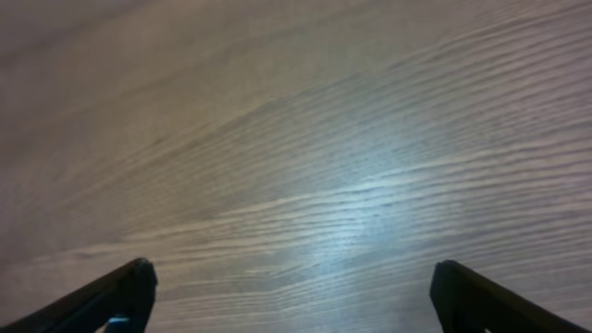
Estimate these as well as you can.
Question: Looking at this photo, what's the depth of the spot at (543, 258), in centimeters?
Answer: 25.2 centimeters

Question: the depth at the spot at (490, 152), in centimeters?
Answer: 28.2 centimeters

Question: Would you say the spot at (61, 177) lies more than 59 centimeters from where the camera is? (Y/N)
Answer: N

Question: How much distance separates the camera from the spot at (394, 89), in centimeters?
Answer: 32.4 centimeters

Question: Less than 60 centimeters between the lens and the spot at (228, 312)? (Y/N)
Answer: Y

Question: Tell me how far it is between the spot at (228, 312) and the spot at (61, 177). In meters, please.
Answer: 0.334 meters

